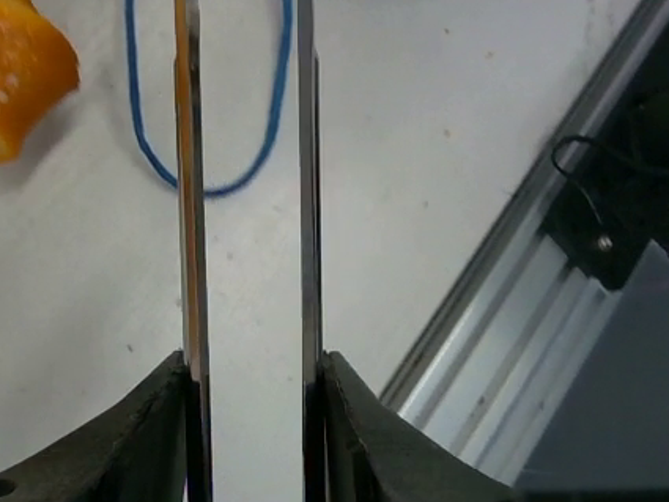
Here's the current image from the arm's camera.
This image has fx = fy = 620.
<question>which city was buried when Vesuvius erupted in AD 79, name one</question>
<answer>Pompeii was buried by the eruption of Vesuvius in AD 79.</answer>
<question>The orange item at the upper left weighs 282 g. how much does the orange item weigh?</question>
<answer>282 g</answer>
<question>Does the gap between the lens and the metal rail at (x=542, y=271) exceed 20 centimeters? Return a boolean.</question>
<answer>true</answer>
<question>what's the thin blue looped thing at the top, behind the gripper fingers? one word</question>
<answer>Cord</answer>
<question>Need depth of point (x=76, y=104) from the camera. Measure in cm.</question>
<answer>26 centimeters</answer>
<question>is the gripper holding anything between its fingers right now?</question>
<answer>No, there's nothing held between the fingers.</answer>
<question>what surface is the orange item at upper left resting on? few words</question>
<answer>A white, speckled flat surface</answer>
